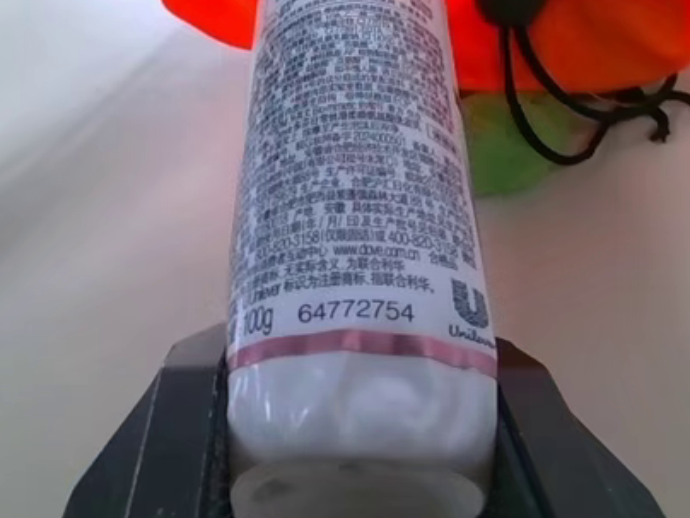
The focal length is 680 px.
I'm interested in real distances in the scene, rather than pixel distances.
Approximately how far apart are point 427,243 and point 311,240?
1.2 centimetres

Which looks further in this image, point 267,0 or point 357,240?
point 267,0

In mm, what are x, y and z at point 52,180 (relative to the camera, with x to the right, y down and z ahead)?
(-118, -32, 264)

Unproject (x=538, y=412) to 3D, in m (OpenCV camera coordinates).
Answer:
(0.019, 0.015, 0.068)

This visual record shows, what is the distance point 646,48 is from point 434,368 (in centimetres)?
14.0

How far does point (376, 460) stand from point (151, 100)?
0.25m

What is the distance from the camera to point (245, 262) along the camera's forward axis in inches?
2.96

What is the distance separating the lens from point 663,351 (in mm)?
134

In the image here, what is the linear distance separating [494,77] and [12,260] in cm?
17.5

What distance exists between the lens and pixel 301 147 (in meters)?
0.08

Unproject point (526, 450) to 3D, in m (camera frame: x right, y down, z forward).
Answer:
(0.017, 0.018, 0.064)

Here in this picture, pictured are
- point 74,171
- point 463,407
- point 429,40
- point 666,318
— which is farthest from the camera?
point 74,171

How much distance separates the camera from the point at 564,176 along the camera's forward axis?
17.2cm

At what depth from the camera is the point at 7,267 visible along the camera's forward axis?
23.4 centimetres

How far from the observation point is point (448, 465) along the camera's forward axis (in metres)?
0.06

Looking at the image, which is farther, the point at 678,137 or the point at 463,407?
the point at 678,137

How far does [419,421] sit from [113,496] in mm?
29

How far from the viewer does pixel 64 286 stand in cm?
21.4

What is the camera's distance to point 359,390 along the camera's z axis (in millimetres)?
62

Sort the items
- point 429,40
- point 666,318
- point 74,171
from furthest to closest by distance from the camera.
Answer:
point 74,171 > point 666,318 > point 429,40

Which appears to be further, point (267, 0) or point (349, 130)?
point (267, 0)

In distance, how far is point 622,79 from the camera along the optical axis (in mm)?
177

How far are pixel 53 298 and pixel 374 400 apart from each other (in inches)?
7.05
